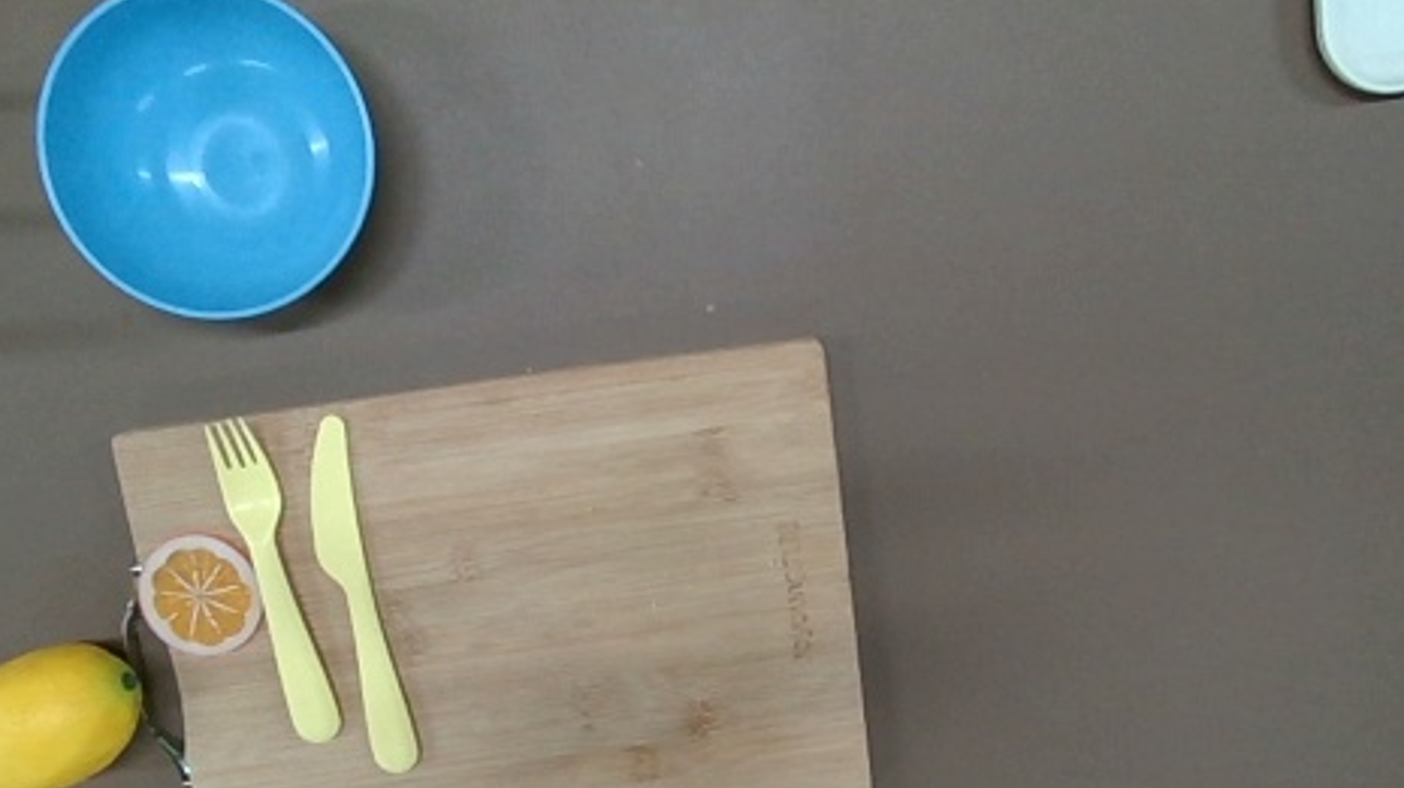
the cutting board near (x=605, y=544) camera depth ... 0.55 meters
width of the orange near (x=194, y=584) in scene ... 0.06 meters
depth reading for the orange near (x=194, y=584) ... 0.54 meters
